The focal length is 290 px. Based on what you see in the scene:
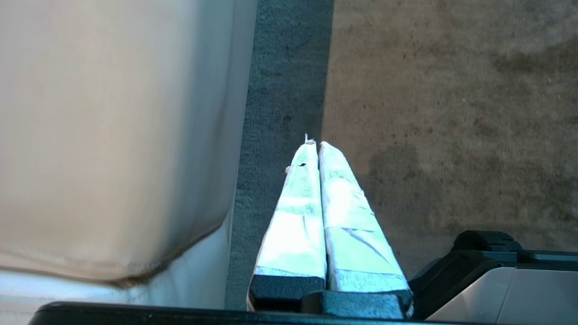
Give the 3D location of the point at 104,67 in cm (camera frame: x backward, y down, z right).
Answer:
(-16.3, -5.7, -10.4)

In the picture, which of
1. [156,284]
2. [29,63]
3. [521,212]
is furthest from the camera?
[521,212]

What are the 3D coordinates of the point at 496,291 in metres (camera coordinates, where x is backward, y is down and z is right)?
(-0.390, 0.164, 0.278)

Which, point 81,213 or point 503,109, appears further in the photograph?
point 503,109

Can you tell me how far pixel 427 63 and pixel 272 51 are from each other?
0.313 meters

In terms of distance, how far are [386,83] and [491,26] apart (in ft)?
0.785

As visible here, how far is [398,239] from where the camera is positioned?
581 mm

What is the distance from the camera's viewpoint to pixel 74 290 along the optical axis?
16.9cm

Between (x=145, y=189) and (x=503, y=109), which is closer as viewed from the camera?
(x=145, y=189)

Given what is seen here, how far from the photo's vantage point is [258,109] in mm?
592

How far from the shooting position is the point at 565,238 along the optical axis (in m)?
0.569

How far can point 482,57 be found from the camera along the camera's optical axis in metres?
0.580

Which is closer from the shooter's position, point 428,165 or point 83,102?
point 83,102

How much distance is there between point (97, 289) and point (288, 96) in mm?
484

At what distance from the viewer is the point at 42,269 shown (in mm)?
170

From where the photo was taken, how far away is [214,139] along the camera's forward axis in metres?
0.246

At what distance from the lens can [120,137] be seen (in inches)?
6.56

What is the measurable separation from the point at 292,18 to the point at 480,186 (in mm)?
505

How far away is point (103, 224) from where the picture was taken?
6.67 inches

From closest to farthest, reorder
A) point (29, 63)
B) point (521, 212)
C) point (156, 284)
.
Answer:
point (29, 63)
point (156, 284)
point (521, 212)

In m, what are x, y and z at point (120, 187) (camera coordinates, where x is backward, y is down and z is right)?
(-0.169, 0.010, -0.098)

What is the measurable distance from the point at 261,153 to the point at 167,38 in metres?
0.423

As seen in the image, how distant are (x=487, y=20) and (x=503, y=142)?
24.7 centimetres
